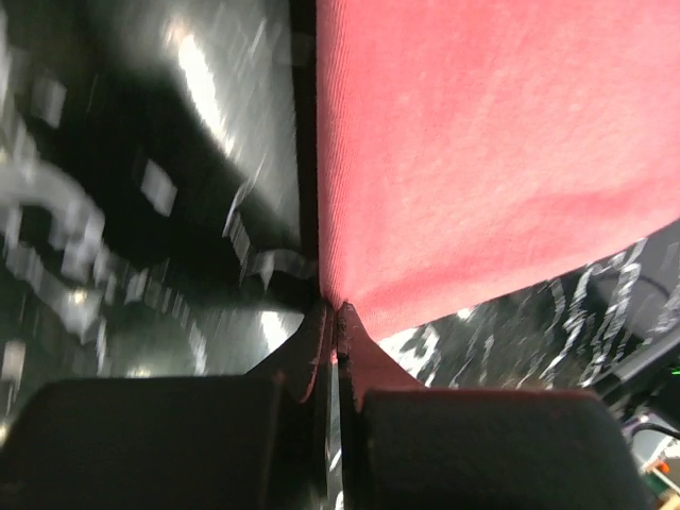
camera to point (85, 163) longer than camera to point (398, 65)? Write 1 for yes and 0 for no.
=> 0
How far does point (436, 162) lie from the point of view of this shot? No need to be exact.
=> around 137 millimeters
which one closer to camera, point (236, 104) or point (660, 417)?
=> point (236, 104)
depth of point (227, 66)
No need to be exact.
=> around 97 millimeters
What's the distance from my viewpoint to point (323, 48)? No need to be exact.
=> around 103 millimeters
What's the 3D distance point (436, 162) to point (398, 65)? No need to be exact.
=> around 35 millimeters
